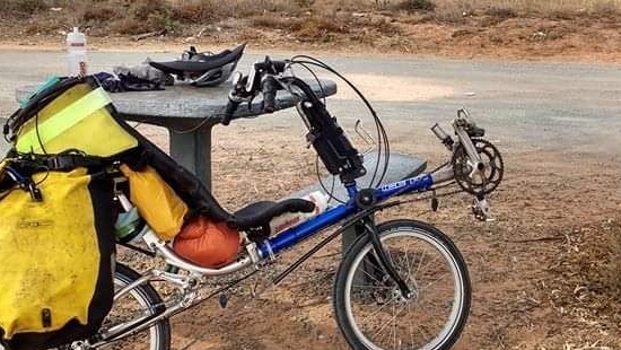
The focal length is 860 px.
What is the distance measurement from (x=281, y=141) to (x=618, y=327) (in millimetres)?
4844

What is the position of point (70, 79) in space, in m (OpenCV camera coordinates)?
(-0.85, -0.34, 3.15)

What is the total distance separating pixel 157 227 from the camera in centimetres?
317

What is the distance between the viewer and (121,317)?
3.75 metres

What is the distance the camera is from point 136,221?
319cm

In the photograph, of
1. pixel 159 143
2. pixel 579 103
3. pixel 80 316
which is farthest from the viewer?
pixel 579 103

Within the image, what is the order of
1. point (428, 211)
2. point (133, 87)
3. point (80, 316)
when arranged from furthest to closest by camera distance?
point (428, 211) > point (133, 87) > point (80, 316)

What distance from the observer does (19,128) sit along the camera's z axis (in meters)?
3.05

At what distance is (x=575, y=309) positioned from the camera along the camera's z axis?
3.95 metres

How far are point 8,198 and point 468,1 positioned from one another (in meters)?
28.4

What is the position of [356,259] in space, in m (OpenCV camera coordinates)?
(0.18, 0.33, 3.36)

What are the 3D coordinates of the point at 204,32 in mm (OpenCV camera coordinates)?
(-2311, -3149, 19190)

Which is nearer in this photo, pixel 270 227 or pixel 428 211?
pixel 270 227

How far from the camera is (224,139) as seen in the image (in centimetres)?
827

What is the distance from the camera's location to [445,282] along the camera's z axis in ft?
11.8

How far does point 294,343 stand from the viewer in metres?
3.81

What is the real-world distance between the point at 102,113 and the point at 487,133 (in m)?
5.88

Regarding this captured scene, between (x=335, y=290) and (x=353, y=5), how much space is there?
20872 millimetres

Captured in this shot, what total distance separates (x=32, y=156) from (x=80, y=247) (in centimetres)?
35

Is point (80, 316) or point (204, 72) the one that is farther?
point (204, 72)

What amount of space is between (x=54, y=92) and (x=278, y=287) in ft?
6.01

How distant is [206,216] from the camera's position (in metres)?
3.30
